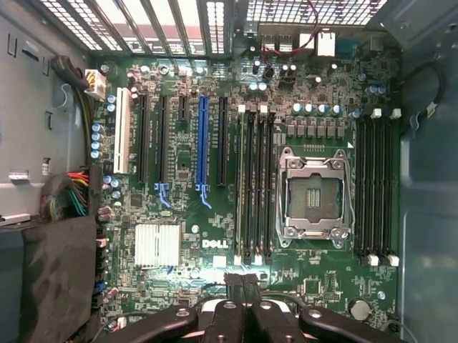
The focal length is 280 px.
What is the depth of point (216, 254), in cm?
29.2
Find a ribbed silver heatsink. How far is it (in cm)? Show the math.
Location: (158, 245)
Opposite edges: (135, 245), (179, 245)
Apparent size = 179 − 135 = 44 px
True size ≈ 4.4 cm
Distance from the camera = focal length × true size / apparent size = 280 × 4.4 / 44 = 28.0 cm
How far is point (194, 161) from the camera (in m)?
0.294
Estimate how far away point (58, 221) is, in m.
0.214
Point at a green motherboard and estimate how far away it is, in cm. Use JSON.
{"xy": [322, 265], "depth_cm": 29.2}
